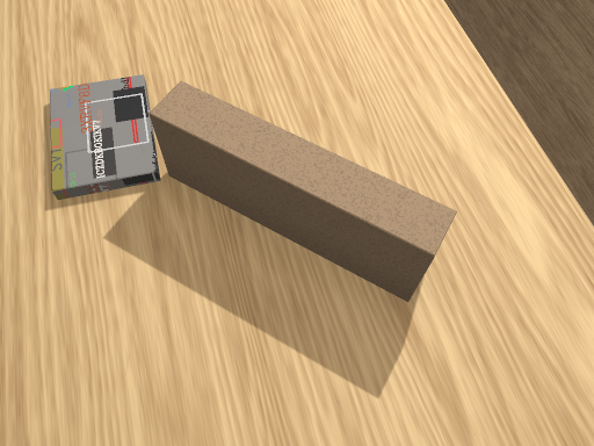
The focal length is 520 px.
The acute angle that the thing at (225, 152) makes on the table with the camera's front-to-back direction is 62°.
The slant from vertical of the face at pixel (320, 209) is 0°.
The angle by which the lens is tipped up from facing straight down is 30°.
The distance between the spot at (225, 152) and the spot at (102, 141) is 15.3 cm.
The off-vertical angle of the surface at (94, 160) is 90°.
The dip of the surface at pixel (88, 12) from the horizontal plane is 0°.
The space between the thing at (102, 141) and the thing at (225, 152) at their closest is 0.8 cm.
